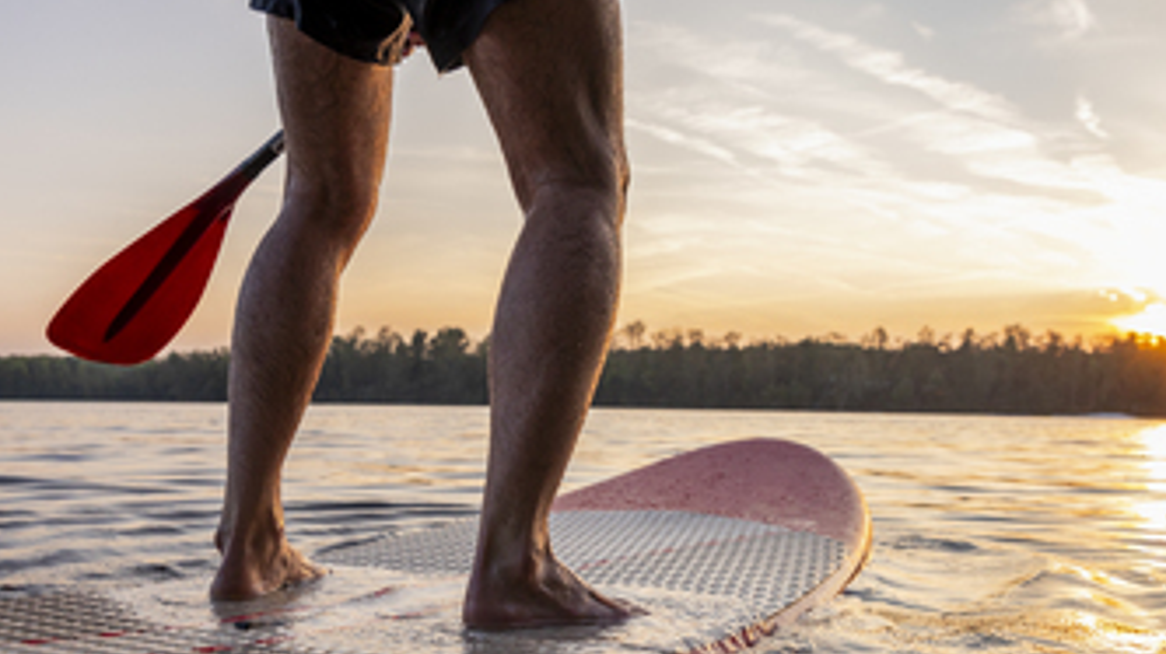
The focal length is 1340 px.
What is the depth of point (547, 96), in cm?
117.4
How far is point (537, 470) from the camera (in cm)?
118.0
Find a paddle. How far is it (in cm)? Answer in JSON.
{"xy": [155, 278], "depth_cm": 170.6}
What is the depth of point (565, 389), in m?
1.167
